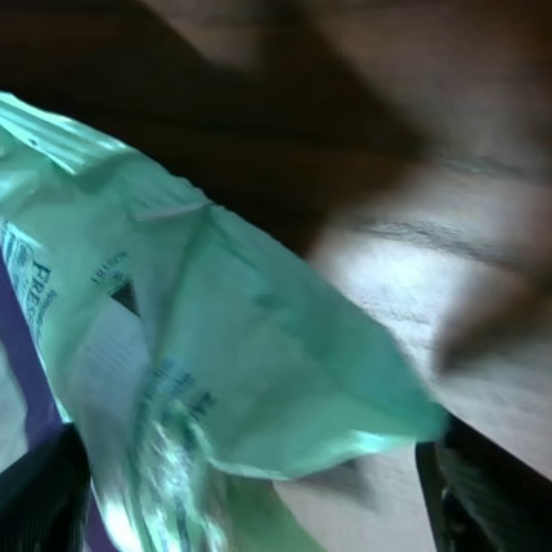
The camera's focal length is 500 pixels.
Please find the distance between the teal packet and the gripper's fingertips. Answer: 2.2 centimetres
